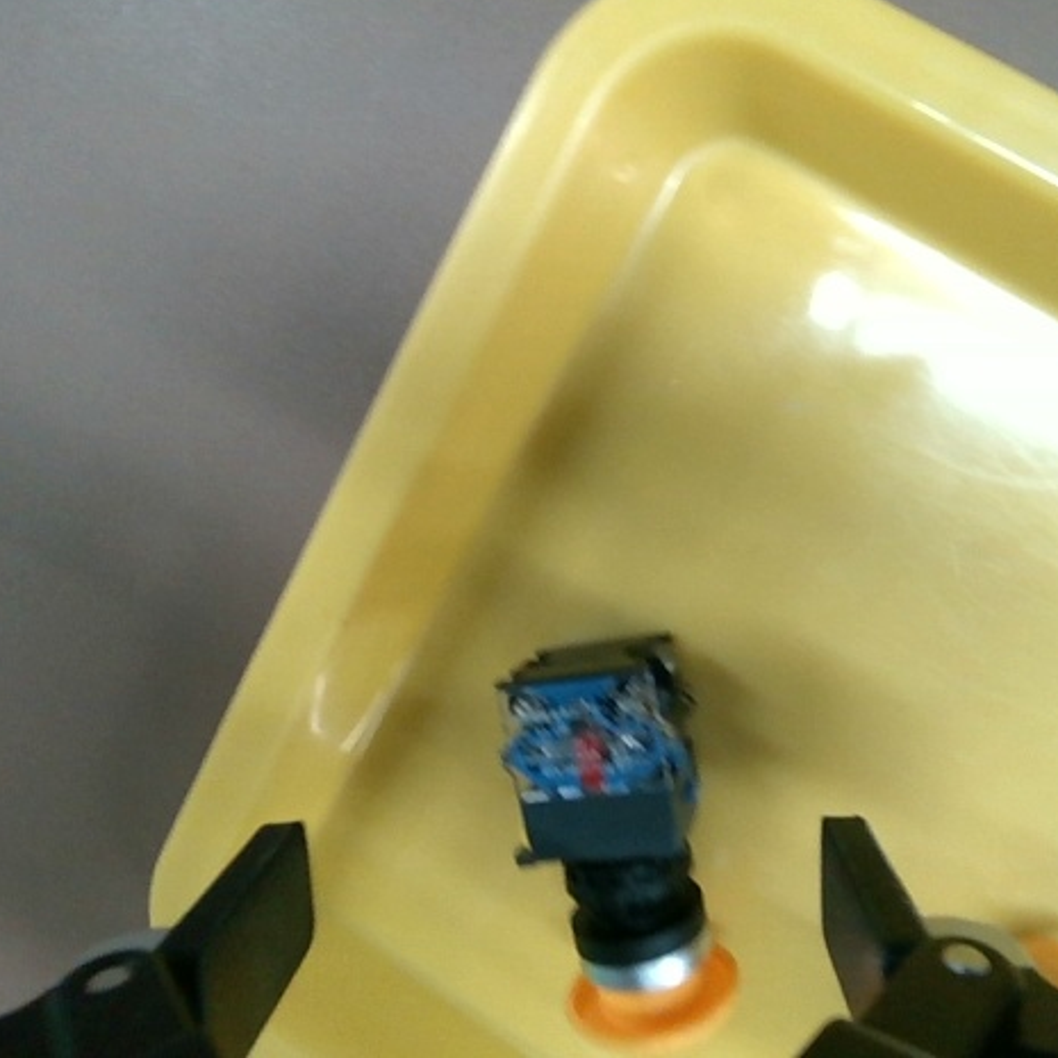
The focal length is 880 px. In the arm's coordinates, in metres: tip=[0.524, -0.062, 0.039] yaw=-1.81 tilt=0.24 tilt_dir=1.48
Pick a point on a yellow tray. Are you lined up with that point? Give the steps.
Yellow tray: pixel (838, 362)
Going straight down, the gripper lands at: (578, 814)
Error right in the picture ≈ 0.048 m
Error up in the picture ≈ 0.087 m
Picture right, in the arm's axes = (cos(yaw), sin(yaw)) = (cos(-1.81), sin(-1.81)) = (-0.237, -0.972)
Picture up, in the arm's axes = (-sin(yaw), cos(yaw)) = (0.972, -0.237)
Move = error right × picture right + error up × picture up = 0.048 × (-0.237, -0.972) + 0.087 × (0.972, -0.237) = (0.073, -0.067) m
New position = tip + move = (0.524, -0.062) + (0.073, -0.067) = (0.597, -0.129) m
Length of the move = √(0.073² + (-0.067)²) = 0.099 m
Lined up (within 0.02 m)? 0.099 ≥ 0.02, so no
